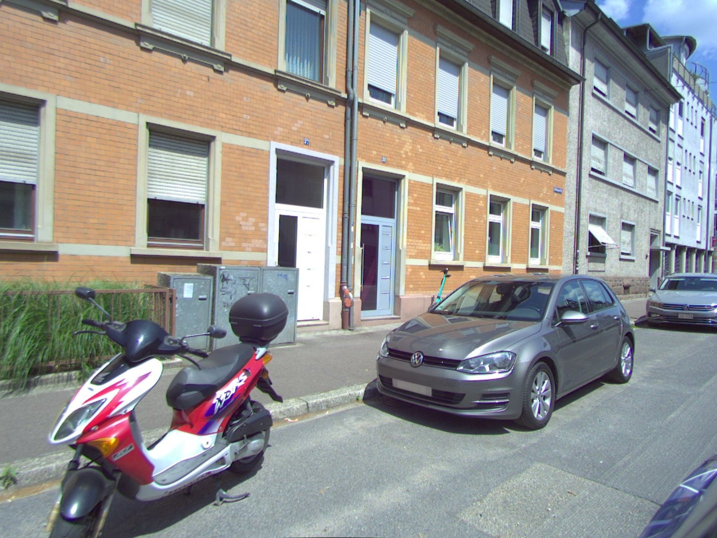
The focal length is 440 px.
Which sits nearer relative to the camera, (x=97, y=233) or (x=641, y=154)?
(x=97, y=233)

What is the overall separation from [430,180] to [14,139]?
8.35m

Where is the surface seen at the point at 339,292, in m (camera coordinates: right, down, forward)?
(-0.39, 0.46, 9.27)

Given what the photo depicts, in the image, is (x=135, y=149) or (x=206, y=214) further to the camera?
(x=206, y=214)

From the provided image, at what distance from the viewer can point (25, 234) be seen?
5901mm

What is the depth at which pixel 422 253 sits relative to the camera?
10948 mm

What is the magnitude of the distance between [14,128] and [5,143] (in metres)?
0.23

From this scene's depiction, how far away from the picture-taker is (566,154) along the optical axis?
51.7 feet

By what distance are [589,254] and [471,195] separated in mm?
7813

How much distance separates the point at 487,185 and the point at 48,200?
34.5 feet

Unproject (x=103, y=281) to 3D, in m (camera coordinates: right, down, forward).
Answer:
(-3.27, 0.16, 5.53)

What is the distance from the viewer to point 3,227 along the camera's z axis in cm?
576

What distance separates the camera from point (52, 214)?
5.92m

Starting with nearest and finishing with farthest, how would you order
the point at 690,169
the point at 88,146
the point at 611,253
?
the point at 88,146
the point at 611,253
the point at 690,169

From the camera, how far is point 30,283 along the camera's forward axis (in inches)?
196

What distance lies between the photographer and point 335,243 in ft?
30.0

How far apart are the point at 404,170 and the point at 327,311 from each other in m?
3.70

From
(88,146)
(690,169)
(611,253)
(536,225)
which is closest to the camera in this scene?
(88,146)

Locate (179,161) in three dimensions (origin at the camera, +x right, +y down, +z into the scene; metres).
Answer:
(-2.98, -1.72, 7.22)

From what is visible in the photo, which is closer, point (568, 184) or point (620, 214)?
point (568, 184)

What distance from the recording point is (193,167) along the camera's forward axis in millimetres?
7326

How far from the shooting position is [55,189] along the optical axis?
595cm

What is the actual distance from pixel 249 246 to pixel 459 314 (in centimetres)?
422
